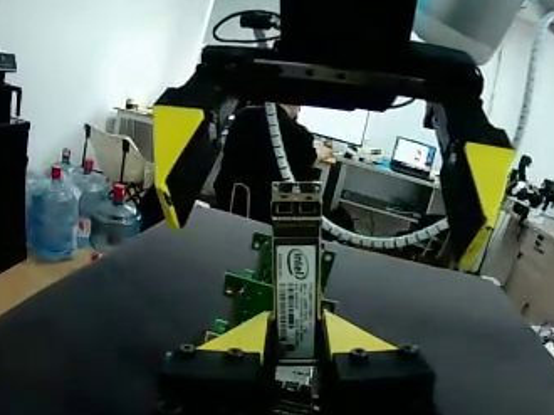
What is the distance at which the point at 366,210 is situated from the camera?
2794mm

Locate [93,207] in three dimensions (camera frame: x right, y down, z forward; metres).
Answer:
(-0.994, 0.014, 1.730)

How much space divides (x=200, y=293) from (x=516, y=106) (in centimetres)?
327.7

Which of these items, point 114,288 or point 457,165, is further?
point 114,288

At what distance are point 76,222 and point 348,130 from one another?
2.144 m

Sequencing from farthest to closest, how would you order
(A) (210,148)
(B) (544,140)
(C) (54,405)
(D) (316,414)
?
(B) (544,140) → (C) (54,405) → (A) (210,148) → (D) (316,414)

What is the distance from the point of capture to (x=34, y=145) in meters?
1.780

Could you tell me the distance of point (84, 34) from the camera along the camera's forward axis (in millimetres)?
1878

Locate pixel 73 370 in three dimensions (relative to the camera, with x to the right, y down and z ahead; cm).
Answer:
(-17.8, 14.4, 24.7)

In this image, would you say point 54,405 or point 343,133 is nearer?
point 54,405

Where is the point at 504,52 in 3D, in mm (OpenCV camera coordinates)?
(2073, -1385, 2510)

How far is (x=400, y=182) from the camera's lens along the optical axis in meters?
2.801

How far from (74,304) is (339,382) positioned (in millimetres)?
358

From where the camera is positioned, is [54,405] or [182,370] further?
[54,405]

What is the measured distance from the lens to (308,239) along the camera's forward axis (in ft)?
0.358

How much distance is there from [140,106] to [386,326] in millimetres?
2797

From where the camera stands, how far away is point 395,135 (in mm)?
2835

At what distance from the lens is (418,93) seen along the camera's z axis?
156 millimetres

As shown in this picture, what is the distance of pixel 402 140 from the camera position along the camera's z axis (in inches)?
105.70

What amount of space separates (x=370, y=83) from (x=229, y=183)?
1.833m

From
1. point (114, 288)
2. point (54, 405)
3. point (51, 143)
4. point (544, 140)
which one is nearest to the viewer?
point (54, 405)

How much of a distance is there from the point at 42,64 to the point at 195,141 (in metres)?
2.193

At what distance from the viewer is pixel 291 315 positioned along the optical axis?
11.0 cm
